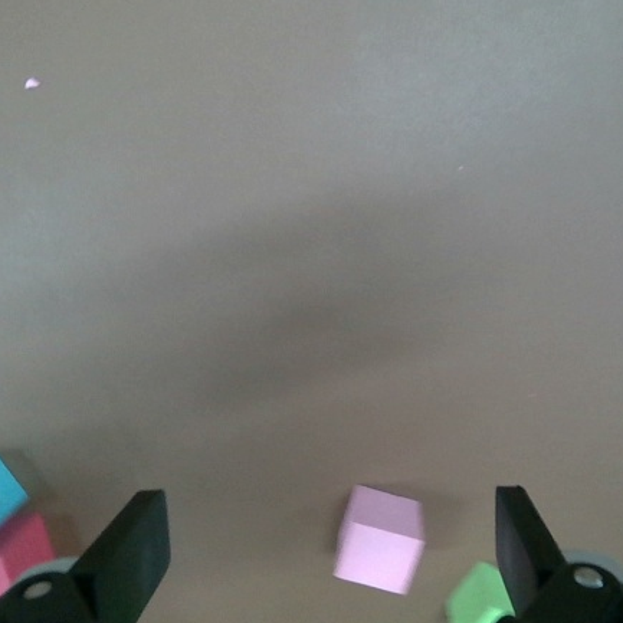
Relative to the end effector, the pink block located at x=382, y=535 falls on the right.
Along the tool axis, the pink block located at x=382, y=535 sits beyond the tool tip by 29.7 centimeters.
